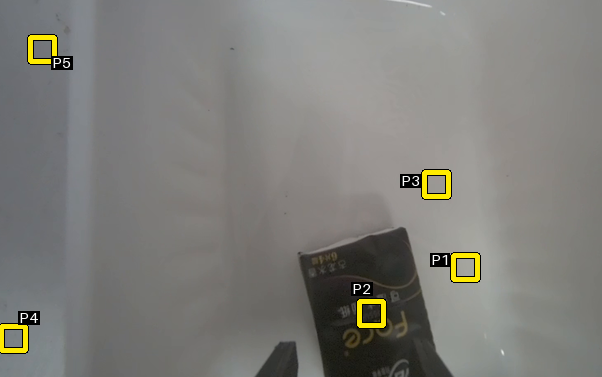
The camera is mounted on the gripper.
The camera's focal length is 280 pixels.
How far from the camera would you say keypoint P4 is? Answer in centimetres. 12.9 centimetres
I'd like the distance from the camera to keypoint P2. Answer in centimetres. 12.2 centimetres
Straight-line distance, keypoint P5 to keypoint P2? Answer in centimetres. 18.7 centimetres
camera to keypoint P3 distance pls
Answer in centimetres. 13.8 centimetres
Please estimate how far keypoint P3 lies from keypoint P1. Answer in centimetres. 4.2 centimetres
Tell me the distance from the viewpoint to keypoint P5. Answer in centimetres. 13.9 centimetres
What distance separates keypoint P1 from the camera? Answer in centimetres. 13.6 centimetres
